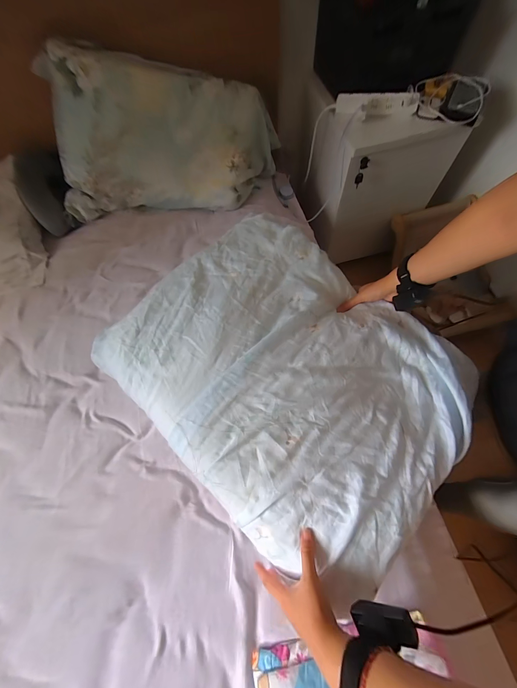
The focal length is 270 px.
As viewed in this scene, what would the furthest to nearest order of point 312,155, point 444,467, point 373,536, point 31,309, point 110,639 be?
point 312,155 → point 31,309 → point 110,639 → point 444,467 → point 373,536

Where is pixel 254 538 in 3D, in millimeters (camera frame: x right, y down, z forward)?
(-7, 320, 447)

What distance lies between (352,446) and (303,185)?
3.216 ft

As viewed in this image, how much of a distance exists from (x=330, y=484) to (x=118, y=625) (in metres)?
0.509

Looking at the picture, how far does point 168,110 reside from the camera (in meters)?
0.845

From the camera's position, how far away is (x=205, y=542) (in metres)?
0.570

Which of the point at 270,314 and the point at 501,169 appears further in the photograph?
the point at 501,169

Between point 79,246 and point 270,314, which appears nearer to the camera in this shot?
point 270,314

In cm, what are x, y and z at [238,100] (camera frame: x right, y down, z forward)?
(-6.0, -74.0, 82.2)

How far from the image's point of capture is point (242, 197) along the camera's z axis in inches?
36.48

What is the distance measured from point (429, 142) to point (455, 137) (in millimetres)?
89

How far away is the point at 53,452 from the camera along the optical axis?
661 millimetres

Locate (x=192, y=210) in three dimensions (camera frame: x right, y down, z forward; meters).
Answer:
(-0.231, -0.467, 0.947)

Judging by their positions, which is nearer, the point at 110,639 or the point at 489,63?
the point at 110,639

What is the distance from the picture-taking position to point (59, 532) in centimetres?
58.8

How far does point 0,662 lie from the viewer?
1.669 feet

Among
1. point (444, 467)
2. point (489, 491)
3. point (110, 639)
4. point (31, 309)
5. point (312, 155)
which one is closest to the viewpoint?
point (444, 467)

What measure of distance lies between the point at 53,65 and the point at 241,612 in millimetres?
1383

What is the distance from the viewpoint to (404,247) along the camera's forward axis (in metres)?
1.072

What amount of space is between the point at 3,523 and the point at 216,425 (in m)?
0.573

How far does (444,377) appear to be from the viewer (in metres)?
0.503

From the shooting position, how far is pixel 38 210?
0.879m

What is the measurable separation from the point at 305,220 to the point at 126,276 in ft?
2.076
